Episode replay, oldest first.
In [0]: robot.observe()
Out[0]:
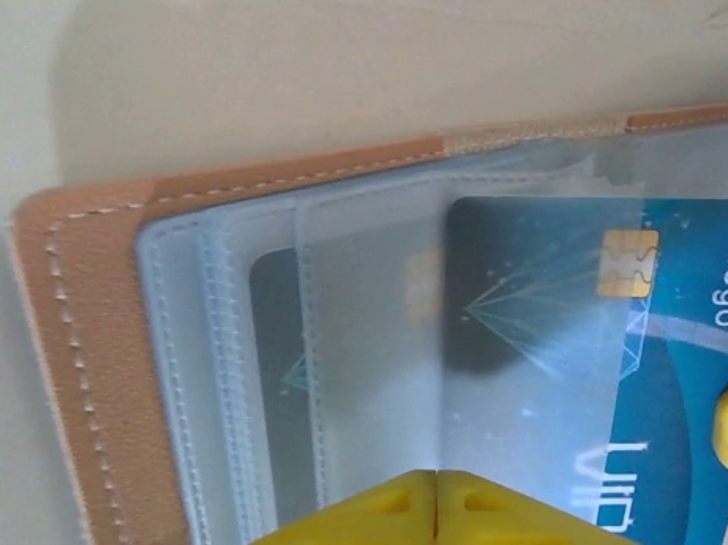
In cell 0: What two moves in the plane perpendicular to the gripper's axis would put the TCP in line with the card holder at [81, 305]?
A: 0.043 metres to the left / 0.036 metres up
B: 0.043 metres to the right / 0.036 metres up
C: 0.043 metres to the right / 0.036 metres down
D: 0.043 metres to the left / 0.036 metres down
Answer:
A
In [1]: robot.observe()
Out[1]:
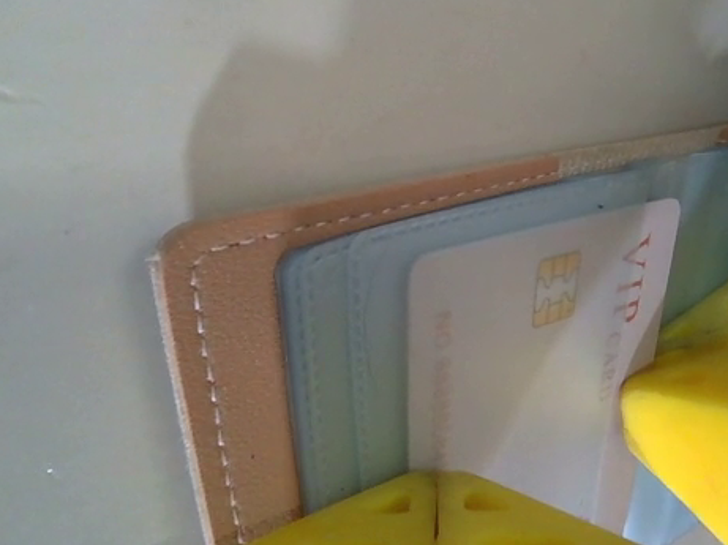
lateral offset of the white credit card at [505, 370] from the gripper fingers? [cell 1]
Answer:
0.010 metres to the right
